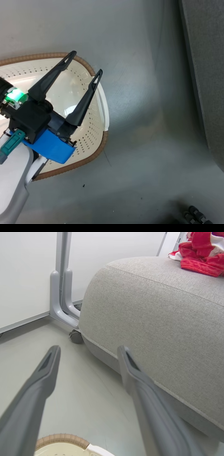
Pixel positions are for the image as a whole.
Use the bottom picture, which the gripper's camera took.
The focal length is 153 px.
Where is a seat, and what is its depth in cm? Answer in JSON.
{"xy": [190, 325], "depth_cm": 28.4}
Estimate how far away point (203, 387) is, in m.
0.30
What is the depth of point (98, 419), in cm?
40.2
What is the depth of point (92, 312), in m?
0.43
